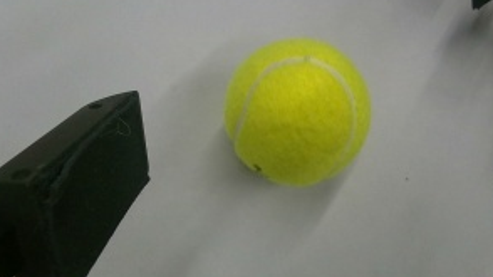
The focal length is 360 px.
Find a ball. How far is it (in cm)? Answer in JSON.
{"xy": [299, 113], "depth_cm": 13.5}
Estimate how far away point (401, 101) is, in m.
0.23
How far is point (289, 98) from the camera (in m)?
0.14
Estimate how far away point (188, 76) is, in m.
0.20
